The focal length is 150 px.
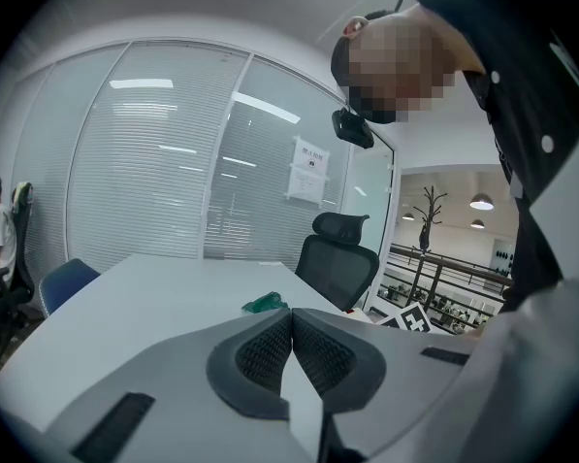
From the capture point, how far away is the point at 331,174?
1.186 meters

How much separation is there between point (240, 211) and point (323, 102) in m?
1.191

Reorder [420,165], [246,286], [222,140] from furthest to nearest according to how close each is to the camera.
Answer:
[420,165] > [222,140] > [246,286]

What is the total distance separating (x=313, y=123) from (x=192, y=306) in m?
1.394

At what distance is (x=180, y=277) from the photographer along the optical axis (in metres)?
0.571

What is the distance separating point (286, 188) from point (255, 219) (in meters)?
0.315

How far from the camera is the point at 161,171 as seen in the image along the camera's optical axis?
671 millimetres

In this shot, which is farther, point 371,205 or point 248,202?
point 371,205

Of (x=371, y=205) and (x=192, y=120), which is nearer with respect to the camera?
(x=192, y=120)

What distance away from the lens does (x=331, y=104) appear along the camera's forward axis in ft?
3.543

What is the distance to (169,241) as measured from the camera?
0.750 m

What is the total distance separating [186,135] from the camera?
0.695m

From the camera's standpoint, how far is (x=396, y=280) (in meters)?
1.828

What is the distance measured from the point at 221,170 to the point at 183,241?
1.625 feet

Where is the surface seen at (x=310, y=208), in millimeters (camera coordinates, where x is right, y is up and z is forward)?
(169, 186, 1149)

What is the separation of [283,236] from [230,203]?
1.449 ft

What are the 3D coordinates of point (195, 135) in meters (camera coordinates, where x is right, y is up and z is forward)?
(-0.571, 0.589, 0.717)

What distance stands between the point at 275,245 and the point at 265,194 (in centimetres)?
36.9

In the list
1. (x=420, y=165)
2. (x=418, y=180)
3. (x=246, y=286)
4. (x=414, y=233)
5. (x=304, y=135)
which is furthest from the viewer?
(x=414, y=233)

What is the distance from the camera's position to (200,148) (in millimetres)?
747

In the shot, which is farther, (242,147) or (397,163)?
(397,163)

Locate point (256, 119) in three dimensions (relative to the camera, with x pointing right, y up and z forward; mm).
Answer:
(-226, 764, 858)

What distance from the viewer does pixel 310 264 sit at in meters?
0.823
